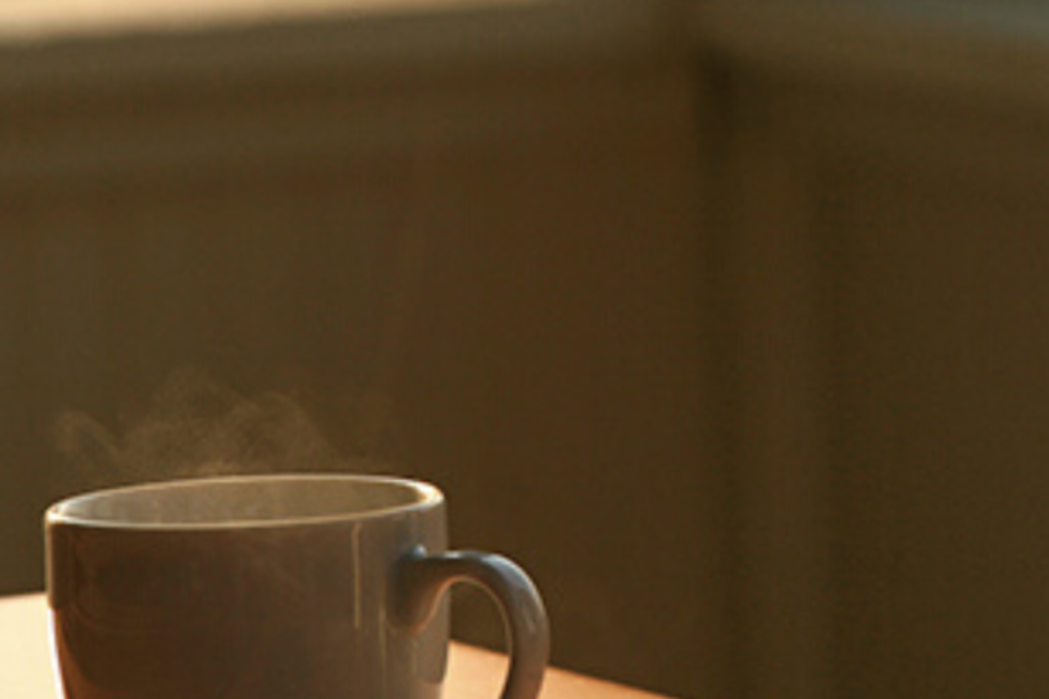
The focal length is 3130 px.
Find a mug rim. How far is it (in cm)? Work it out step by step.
Pixel: (227, 525)
Opposite edges: (44, 513), (442, 494)
Apparent size = √((442 - 44)² + (513 - 494)²) = 398 px
Actual size ≈ 8.5 cm
Depth = focal length · actual size / apparent size = 3130 · 8.5 / 398 = 66.8 cm
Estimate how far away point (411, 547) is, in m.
0.655
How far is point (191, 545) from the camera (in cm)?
63.6
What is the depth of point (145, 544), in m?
0.638
